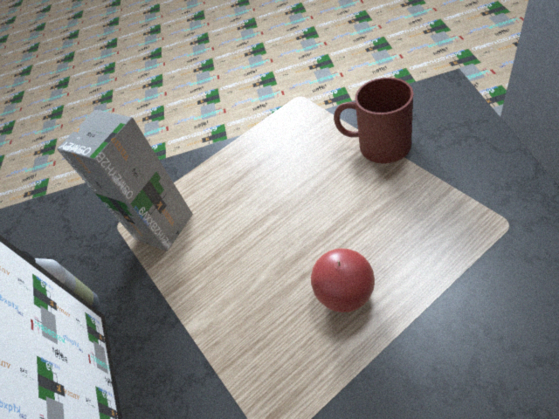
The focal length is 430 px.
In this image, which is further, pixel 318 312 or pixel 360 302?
pixel 318 312

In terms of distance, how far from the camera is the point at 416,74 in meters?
2.020

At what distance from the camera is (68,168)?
7.071 ft

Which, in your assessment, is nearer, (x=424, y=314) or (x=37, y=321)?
(x=37, y=321)

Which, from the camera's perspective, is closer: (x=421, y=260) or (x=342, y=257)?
(x=342, y=257)

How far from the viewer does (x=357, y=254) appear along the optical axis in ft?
1.697

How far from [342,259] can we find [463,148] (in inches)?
11.78

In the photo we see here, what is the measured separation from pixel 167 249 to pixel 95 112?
0.728ft

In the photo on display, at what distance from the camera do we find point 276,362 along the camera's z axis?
1.709 feet

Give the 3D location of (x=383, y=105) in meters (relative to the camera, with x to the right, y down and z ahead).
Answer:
(0.165, -0.165, 0.680)

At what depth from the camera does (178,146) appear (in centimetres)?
207.5

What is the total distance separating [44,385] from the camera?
0.325 m

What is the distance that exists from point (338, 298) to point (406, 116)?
0.285 m

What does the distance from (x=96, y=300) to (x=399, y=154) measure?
501 mm

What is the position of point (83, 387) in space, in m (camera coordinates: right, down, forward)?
(-0.172, 0.156, 0.377)

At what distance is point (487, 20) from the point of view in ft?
7.059

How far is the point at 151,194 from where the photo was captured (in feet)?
1.963
